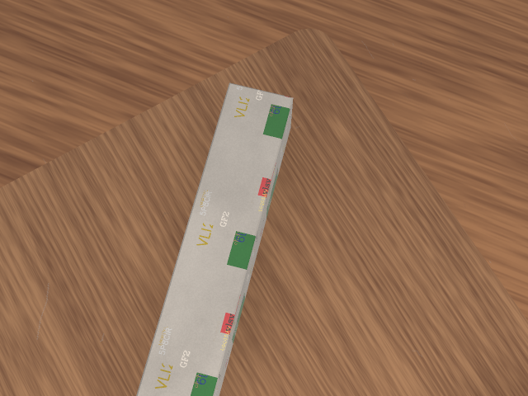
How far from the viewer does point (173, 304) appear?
1.439 feet

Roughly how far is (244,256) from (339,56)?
6.53 inches

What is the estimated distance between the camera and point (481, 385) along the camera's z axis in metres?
0.471

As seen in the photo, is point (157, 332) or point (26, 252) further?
point (26, 252)

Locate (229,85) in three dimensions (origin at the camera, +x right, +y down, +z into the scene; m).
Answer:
(-0.020, -0.066, 0.479)

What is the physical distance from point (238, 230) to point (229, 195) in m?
0.021

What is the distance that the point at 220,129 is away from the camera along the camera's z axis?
471 mm

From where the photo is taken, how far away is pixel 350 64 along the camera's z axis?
0.536 metres

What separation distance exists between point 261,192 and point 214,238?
37mm

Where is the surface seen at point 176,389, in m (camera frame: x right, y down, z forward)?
(-0.045, 0.100, 0.425)

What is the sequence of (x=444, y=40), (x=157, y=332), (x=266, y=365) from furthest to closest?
(x=444, y=40), (x=266, y=365), (x=157, y=332)

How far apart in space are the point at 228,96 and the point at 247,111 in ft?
0.048

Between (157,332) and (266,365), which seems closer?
(157,332)

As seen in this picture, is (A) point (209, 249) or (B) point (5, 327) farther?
(B) point (5, 327)

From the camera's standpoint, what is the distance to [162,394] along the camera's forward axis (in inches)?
16.69

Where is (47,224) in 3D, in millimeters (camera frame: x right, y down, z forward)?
(-133, 17, 501)

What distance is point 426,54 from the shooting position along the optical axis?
538 millimetres

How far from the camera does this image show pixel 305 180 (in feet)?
1.674

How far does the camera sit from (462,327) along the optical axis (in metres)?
0.482

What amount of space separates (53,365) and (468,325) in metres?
0.245

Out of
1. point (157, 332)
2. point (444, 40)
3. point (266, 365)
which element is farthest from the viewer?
point (444, 40)

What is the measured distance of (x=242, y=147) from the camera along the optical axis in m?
0.467

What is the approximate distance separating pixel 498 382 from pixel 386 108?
0.183 metres
